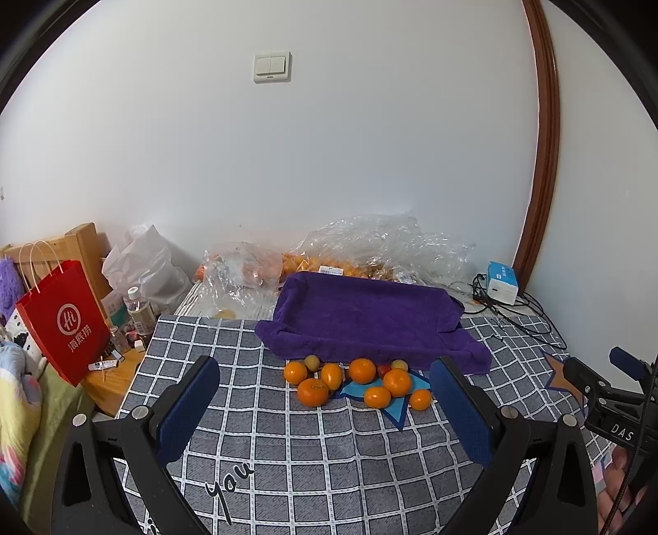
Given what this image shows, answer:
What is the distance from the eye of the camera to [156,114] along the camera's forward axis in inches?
17.87

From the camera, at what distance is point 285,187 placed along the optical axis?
58.8 centimetres

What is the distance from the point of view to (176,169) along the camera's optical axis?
0.546 meters

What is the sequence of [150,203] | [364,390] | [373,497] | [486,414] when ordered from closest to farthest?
[486,414] → [373,497] → [364,390] → [150,203]

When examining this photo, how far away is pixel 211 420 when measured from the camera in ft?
0.901

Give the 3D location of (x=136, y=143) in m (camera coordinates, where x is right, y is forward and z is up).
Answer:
(-0.540, 0.488, 0.408)

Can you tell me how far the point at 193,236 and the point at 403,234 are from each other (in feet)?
1.895

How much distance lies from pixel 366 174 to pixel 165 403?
24.15 inches

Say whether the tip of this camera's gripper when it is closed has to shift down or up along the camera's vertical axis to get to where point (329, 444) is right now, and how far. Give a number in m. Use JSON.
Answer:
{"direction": "down", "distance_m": 0.160}

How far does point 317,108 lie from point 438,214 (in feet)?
1.358

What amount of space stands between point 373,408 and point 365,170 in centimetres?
51.6

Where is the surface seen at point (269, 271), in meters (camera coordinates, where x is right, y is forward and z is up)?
(-0.117, 0.532, 0.029)

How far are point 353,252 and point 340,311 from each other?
18.2 centimetres

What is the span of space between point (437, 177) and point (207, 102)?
2.044 ft

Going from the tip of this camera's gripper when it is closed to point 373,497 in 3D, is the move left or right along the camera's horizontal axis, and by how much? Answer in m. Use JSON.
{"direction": "right", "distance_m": 0.054}

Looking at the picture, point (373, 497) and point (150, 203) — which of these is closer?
point (373, 497)

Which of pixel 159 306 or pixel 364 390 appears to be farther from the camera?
pixel 159 306

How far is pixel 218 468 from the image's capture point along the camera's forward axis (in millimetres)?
216

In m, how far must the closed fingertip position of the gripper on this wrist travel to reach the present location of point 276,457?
0.207

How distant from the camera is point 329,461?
9.55 inches

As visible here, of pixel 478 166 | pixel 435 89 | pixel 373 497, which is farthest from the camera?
pixel 478 166

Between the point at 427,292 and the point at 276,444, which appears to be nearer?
the point at 276,444

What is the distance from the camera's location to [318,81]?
450 mm

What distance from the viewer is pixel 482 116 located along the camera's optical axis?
46.8 centimetres

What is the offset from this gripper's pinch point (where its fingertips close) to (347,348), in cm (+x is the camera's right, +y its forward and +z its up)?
(3.4, 24.4, -6.1)

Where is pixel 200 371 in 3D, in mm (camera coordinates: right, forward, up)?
(-49, 87, -34)

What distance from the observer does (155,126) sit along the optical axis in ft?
1.553
